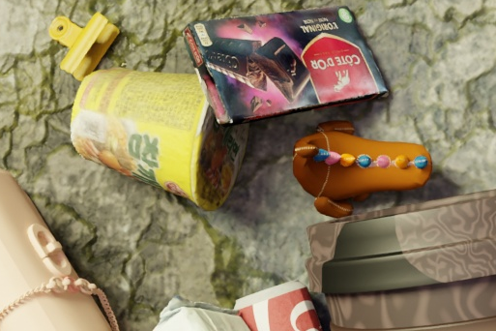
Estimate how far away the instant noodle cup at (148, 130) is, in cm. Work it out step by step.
Edge pixels: (77, 90), (242, 161)
Real size ≈ 12.8 cm
Size in the image = sqrt((242 - 77)^2 + (161 - 90)^2) = 180 px
Focal length ≈ 890 px
Depth = focal length * real size / size in the image = 890 * 12.8 / 180 = 63.3 cm
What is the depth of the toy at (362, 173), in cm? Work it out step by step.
Edge pixels: (292, 169), (431, 169)
Real size ≈ 9.3 cm
Size in the image = 431 - 292 = 139 px
Depth = focal length * real size / size in the image = 890 * 9.3 / 139 = 59.5 cm
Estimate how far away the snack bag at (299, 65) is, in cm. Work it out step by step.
Edge pixels: (199, 78), (369, 46)
Real size ≈ 11.9 cm
Size in the image = sqrt((369 - 199)^2 + (78 - 46)^2) = 173 px
Depth = focal length * real size / size in the image = 890 * 11.9 / 173 = 61.2 cm
